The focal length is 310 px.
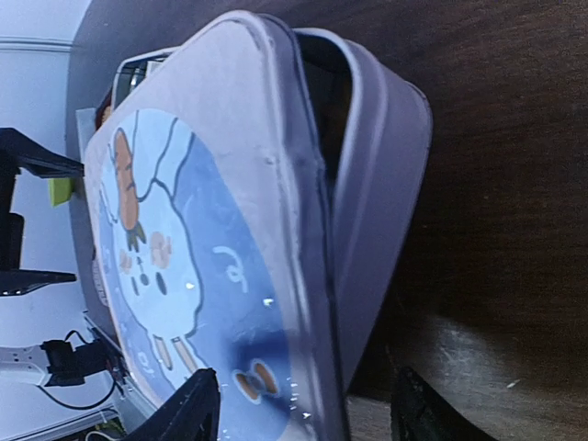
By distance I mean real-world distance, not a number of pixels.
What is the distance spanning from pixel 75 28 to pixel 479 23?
0.892 meters

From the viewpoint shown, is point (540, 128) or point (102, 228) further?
point (102, 228)

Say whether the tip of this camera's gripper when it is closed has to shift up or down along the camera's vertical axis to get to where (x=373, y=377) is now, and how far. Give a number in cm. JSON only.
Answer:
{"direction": "down", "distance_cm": 2.4}

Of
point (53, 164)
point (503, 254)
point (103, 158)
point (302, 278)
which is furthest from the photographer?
point (53, 164)

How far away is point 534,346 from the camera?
89mm

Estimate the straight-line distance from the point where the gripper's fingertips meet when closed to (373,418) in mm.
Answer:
80

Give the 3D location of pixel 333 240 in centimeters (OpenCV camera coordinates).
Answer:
(0.8, 0.5, 7.5)

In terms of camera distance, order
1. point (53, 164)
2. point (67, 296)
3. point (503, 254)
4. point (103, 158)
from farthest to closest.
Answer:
1. point (67, 296)
2. point (53, 164)
3. point (103, 158)
4. point (503, 254)

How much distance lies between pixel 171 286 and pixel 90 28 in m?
0.621

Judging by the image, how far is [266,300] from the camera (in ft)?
0.258

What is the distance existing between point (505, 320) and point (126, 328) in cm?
19.9

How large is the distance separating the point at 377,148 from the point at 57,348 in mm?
637

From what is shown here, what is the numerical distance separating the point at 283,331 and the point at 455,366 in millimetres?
85

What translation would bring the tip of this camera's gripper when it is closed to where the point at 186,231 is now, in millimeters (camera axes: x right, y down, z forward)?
(-38, -50, 6)

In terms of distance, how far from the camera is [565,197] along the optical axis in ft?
0.261

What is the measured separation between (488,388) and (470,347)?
0.072 ft

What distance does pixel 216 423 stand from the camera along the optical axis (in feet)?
0.292

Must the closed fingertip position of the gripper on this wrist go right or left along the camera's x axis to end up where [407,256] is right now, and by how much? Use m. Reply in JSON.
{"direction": "right", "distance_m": 0.043}

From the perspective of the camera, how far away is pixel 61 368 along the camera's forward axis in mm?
399

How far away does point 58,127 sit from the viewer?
2.042ft

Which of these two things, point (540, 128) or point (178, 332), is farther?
point (178, 332)

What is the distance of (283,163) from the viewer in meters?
0.068

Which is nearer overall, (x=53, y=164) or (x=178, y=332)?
(x=178, y=332)

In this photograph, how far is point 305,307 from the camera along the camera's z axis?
0.238 ft

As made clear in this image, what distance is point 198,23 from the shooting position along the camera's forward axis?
0.196 metres

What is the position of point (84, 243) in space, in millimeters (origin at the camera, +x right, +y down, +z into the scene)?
(-418, 48, 508)

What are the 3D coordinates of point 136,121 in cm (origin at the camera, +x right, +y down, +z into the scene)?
(-6.8, -4.0, 11.4)
